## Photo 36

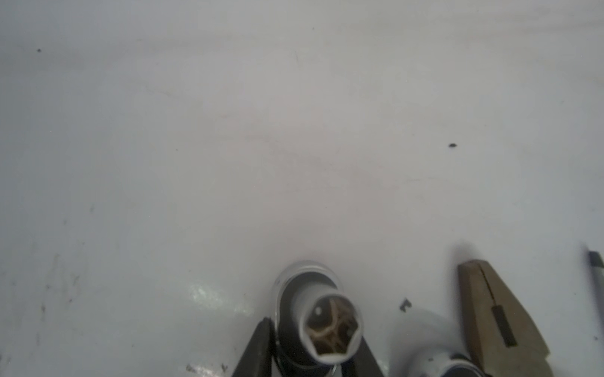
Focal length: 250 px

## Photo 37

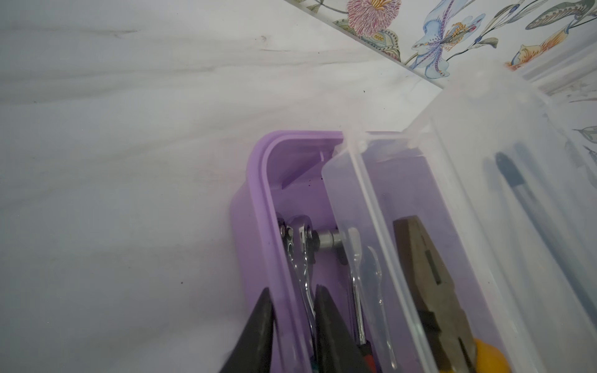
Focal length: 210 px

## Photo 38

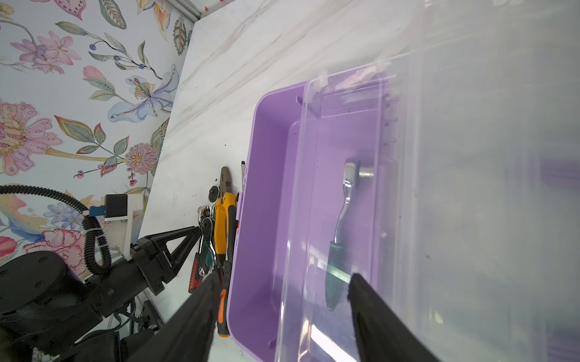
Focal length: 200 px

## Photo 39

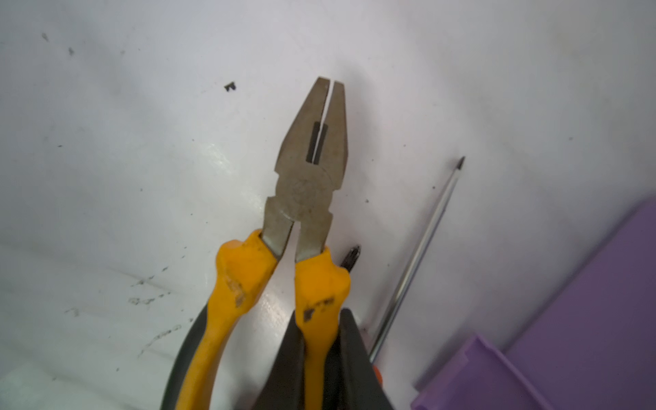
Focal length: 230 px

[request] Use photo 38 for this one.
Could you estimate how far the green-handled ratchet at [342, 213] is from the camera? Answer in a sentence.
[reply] The green-handled ratchet at [342, 213] sits about 22.2 centimeters away.
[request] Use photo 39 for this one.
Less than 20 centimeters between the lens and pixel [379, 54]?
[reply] Yes.
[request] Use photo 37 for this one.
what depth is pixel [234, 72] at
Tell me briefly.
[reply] Somewhere near 19.1 centimeters.
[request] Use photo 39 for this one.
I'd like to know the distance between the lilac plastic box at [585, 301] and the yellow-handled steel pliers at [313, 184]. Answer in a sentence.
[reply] I get 12.5 centimeters.
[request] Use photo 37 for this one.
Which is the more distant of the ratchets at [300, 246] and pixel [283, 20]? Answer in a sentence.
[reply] Pixel [283, 20] is deeper.
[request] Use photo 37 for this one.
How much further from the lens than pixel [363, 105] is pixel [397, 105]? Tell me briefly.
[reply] About 5.2 centimeters.
